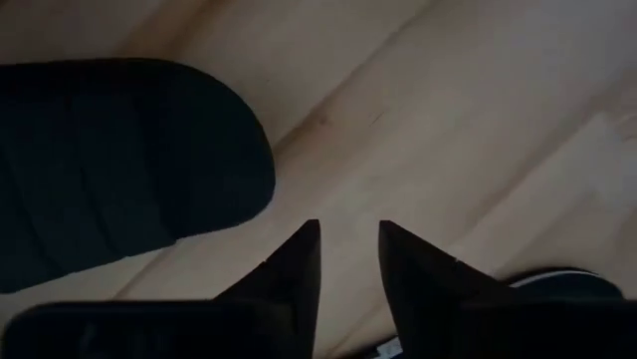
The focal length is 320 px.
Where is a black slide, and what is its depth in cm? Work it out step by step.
Pixel: (137, 164)
Endpoints: (129, 59), (138, 253)
Apparent span = √((138 − 129)² + (253 − 59)²) = 194 px
True span ≈ 10.0 cm
Depth = focal length × true span / apparent span = 320 × 10.0 / 194 = 16.5 cm
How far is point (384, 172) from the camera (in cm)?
20.9
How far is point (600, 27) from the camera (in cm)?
21.7
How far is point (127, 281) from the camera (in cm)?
19.2
